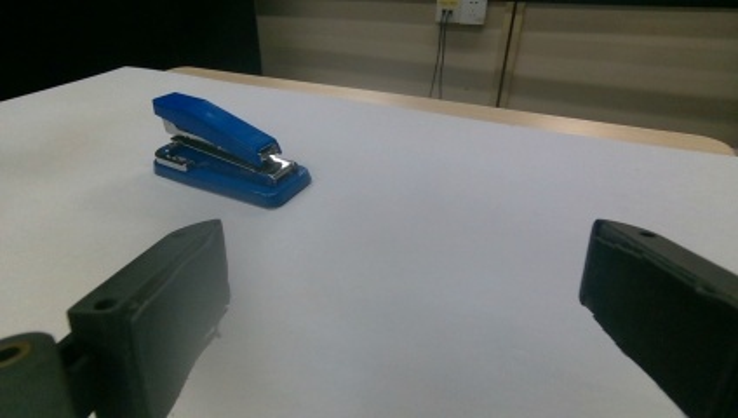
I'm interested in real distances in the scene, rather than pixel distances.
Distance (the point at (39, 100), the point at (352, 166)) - 448 mm
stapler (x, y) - (227, 152)
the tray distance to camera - no tray visible
